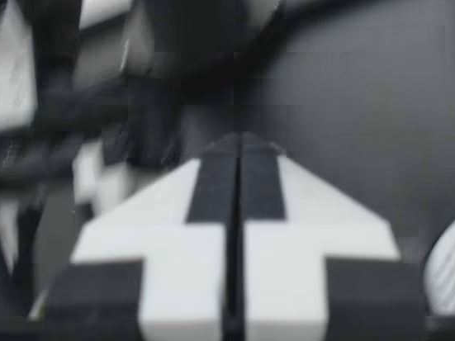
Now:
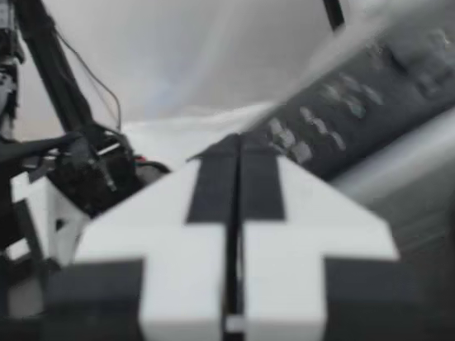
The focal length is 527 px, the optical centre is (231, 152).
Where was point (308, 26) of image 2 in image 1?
out of view
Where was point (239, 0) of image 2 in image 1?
out of view
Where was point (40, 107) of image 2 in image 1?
out of view
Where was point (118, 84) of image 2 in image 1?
out of view
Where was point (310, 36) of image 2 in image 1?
out of view
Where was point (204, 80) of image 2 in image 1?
out of view
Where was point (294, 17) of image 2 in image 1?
out of view
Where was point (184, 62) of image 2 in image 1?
out of view
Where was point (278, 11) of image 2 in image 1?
out of view
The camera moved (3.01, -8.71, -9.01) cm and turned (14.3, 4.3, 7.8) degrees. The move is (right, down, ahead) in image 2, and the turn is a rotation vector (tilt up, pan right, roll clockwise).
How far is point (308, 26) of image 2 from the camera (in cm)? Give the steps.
Same point in image 1: out of view, so can't triangulate
Depth ≈ 83.1 cm
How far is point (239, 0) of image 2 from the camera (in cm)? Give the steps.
Same point in image 1: out of view, so can't triangulate
Depth ≈ 81.6 cm
